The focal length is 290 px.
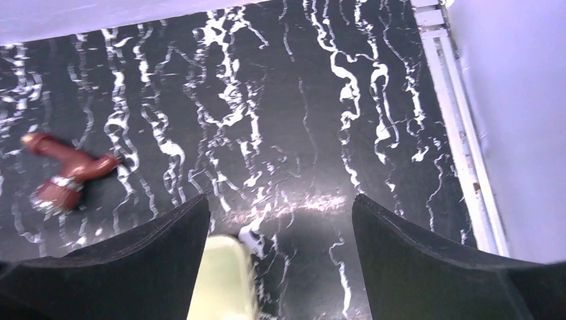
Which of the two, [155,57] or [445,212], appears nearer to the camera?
[445,212]

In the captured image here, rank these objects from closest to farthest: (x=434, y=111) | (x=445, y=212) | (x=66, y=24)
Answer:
(x=445, y=212) → (x=434, y=111) → (x=66, y=24)

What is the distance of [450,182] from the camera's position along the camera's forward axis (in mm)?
318

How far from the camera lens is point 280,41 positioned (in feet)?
1.177

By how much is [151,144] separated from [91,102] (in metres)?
0.098

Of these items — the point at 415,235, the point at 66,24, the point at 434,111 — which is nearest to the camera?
the point at 415,235

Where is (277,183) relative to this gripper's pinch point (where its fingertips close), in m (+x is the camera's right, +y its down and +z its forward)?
(-0.005, 0.003, 0.176)

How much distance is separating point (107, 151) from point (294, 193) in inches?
8.90

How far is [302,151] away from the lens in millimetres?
331

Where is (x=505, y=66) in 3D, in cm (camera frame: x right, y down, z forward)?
(23.4, -10.2, 30.2)

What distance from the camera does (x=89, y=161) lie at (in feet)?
1.045

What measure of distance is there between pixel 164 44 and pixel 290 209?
0.852 ft

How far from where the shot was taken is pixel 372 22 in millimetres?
359

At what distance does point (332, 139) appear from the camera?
1.091 feet

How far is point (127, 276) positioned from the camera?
7.1 centimetres

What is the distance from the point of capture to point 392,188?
0.319 m

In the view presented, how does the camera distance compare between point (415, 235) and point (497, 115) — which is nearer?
point (415, 235)

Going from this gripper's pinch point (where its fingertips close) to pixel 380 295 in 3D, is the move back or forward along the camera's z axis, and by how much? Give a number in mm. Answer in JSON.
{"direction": "back", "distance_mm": 43}

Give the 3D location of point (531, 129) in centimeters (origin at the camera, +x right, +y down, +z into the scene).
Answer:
(24.5, -3.3, 28.2)

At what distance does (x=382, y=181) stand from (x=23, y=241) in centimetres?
40.9

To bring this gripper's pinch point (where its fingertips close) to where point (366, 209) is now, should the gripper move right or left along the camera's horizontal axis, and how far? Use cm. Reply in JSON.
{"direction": "right", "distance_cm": 3.7}

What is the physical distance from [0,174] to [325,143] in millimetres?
384

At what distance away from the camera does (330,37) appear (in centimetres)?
35.7

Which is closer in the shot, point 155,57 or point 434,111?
point 434,111

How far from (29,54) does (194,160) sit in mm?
266

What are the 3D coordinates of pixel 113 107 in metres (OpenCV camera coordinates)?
(-0.208, -0.068, 0.351)

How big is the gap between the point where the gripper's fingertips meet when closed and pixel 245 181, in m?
0.183
